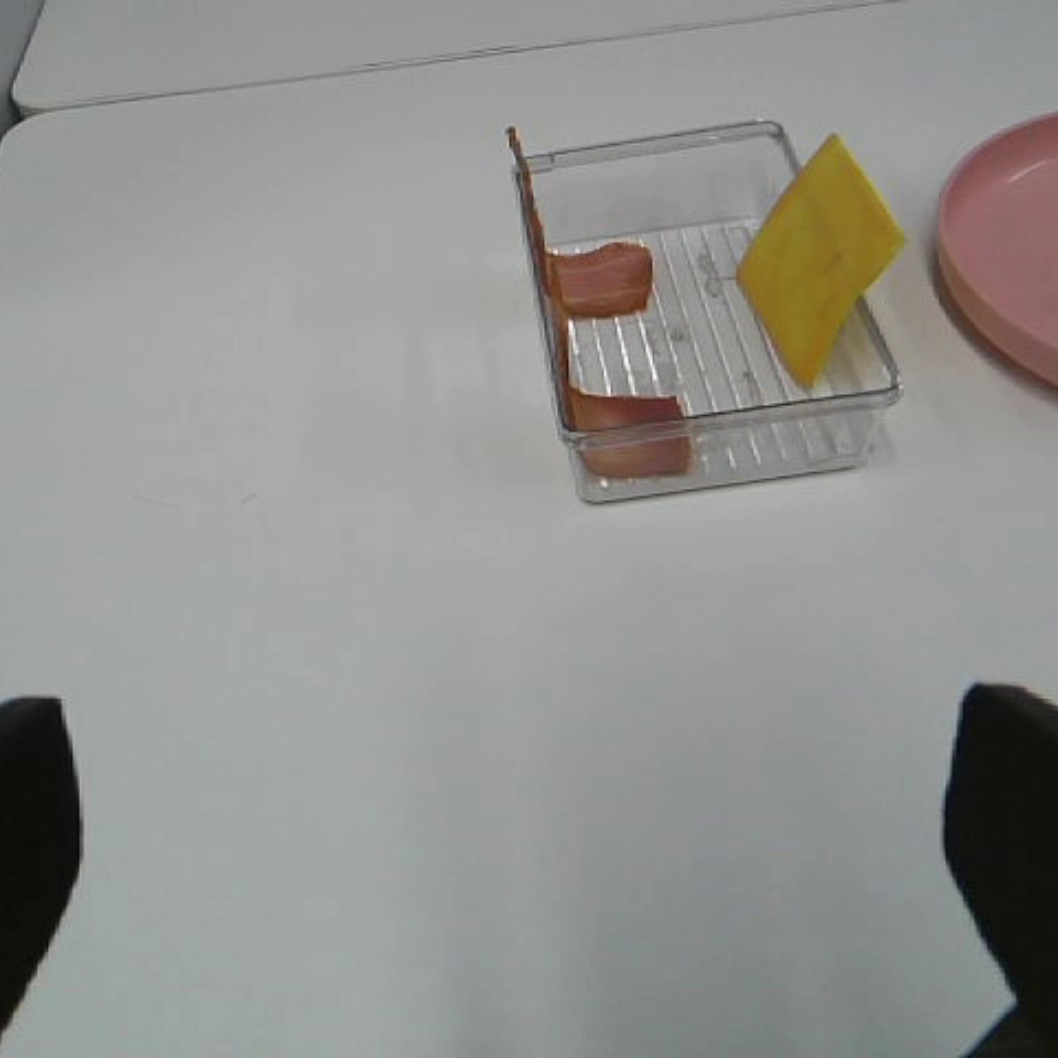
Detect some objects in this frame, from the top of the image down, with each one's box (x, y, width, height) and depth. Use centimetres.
1. yellow sponge: [736, 134, 170, 254], 46.9 cm
2. brown sausage piece: [547, 242, 105, 75], 53.8 cm
3. brown sausage piece: [566, 386, 126, 92], 47.2 cm

